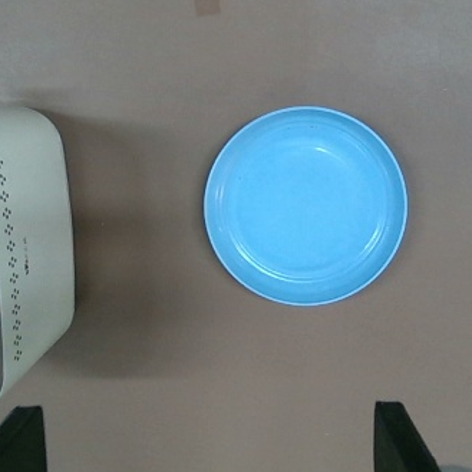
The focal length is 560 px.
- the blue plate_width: 7.8 inches
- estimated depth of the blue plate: 22.0 inches
